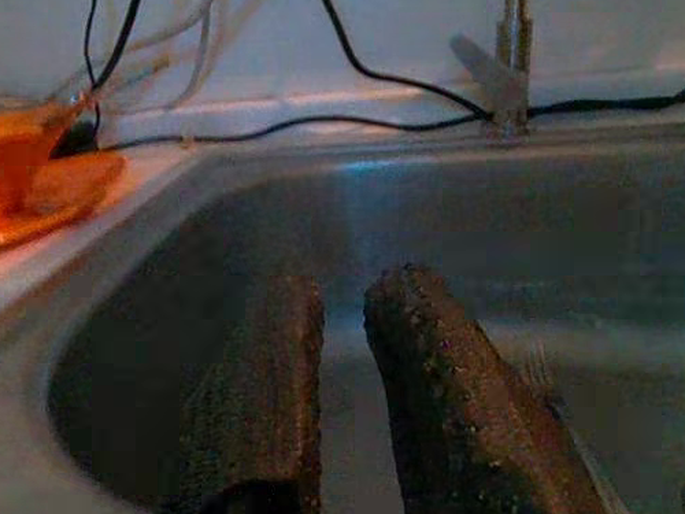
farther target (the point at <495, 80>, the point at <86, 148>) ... The point at <86, 148>
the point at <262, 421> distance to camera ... 61 millimeters
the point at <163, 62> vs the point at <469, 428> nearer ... The point at <469, 428>
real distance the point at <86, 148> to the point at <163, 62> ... 119 millimeters
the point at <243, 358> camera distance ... 69 millimeters
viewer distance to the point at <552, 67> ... 499 millimeters
